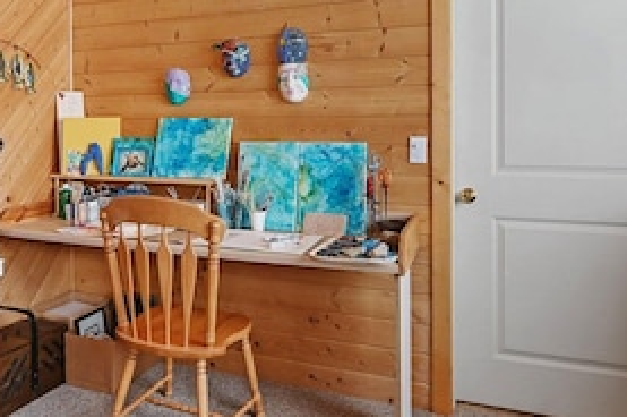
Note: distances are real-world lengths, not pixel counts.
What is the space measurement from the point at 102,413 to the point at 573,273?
196 cm

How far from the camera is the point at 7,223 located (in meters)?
2.87

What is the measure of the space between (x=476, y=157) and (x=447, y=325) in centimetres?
70

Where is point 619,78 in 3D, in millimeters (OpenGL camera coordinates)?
(1123, 506, -2597)

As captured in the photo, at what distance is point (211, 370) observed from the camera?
10.3ft

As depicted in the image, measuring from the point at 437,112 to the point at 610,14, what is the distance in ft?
2.32

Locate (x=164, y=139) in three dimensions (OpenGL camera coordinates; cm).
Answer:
(-75, 35, -308)

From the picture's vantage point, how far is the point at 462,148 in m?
2.81

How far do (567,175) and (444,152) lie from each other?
1.50ft

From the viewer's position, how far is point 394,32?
2749 millimetres

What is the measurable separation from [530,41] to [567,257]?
0.86 m

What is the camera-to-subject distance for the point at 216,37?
3000 millimetres

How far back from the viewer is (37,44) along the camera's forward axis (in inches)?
117

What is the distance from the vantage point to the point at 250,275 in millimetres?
3110

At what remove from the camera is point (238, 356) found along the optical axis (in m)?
3.12

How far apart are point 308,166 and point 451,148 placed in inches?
23.5

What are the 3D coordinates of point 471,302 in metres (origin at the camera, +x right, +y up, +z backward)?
(0.63, -0.38, -2.89)

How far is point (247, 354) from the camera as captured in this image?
103 inches
